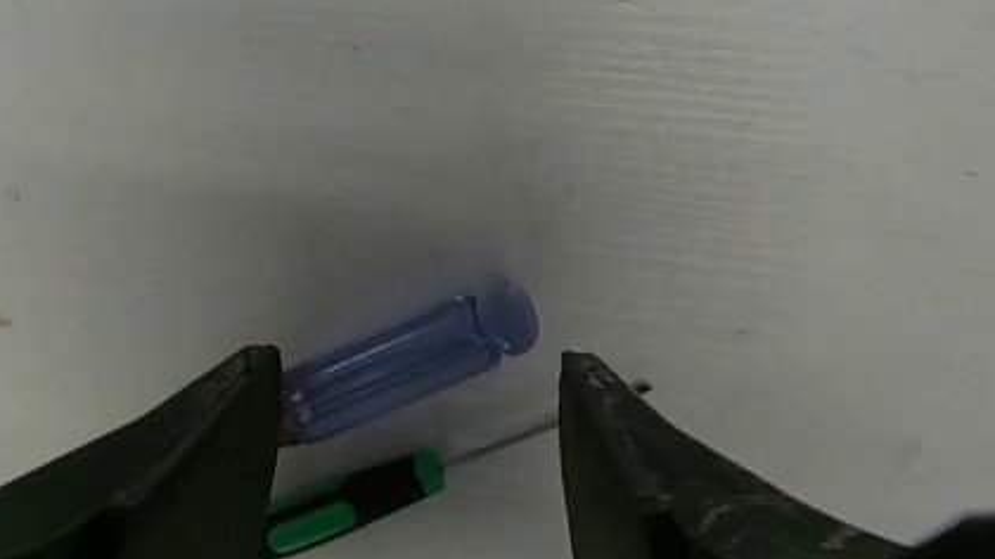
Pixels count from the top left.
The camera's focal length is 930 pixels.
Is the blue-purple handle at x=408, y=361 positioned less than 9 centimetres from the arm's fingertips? yes
